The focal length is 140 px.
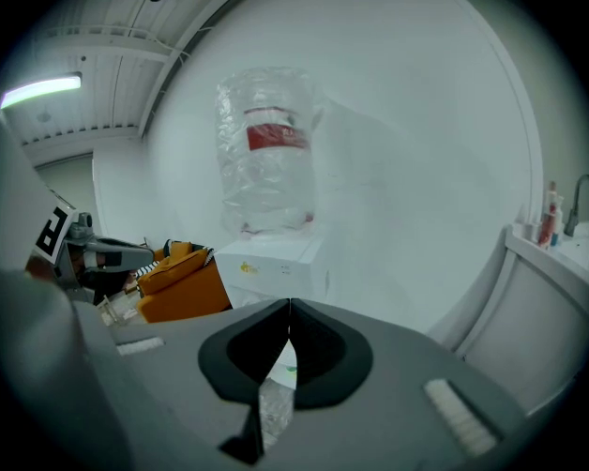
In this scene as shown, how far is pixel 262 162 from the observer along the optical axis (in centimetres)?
30.3

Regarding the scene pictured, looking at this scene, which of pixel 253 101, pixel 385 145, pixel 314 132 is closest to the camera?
pixel 253 101

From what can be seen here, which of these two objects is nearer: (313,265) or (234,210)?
(313,265)

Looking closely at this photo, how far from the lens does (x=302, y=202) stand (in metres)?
0.364

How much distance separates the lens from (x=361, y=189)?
46.4 centimetres

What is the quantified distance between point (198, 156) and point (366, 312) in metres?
1.472

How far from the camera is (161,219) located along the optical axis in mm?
1631

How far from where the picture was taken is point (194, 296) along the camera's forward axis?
916mm

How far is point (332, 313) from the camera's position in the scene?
78 mm

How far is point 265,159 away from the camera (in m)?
0.301

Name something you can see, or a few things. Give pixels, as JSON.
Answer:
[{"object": "clear water bottle", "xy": [266, 150]}]

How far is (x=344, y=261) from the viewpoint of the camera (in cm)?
58.3

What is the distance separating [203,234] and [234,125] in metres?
1.104

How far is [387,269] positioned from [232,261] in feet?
1.855

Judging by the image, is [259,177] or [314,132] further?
[314,132]

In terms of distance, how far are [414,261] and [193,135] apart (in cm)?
156.4

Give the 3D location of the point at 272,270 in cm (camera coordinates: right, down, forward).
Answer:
(-5.1, 8.1, 32.1)

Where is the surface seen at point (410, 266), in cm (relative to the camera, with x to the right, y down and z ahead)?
(44.9, 12.6, 46.0)
